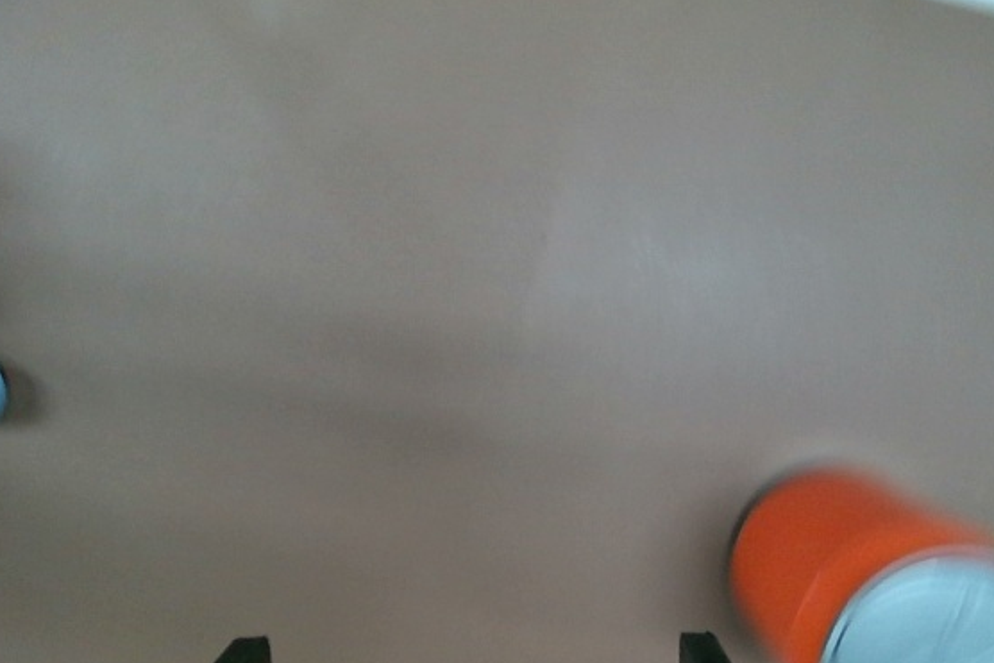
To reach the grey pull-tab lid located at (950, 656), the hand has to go right.
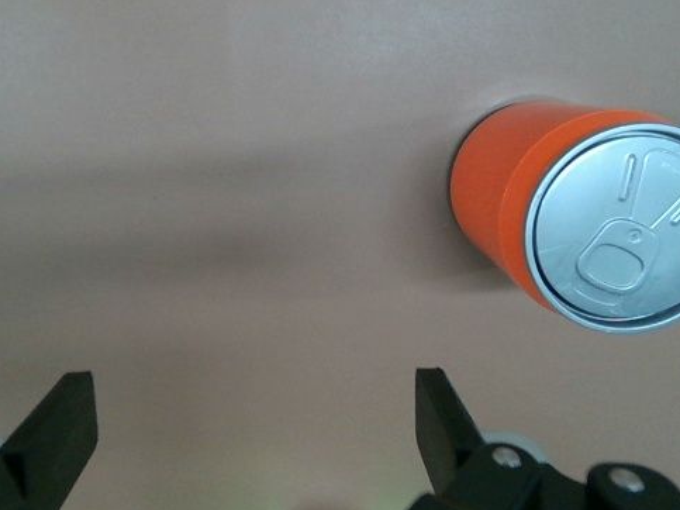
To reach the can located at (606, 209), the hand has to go right.
